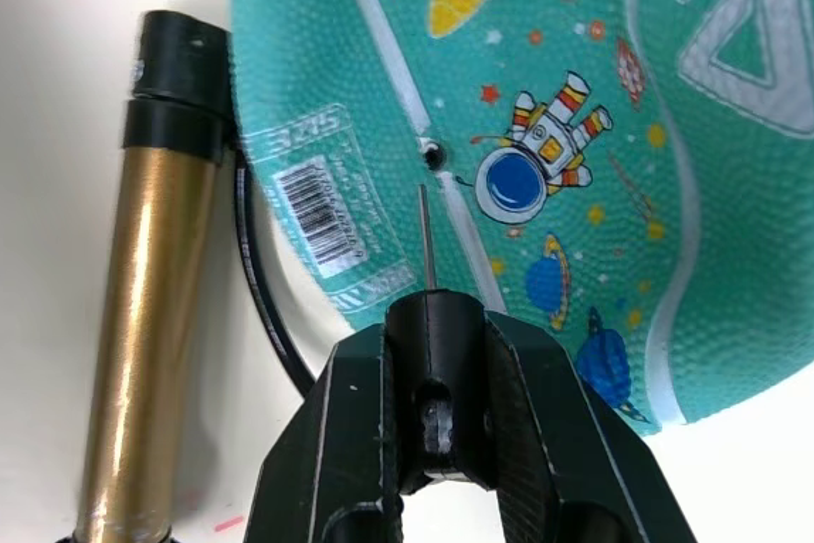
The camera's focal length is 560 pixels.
1. Which half, top or bottom, does the bronze cylinder near 166,185 occupy after the frame is given a three-quarter turn clockwise?
bottom
2. If this photo were cropped to just its right half, would most of the bronze cylinder near 166,185 survive the crop?
no
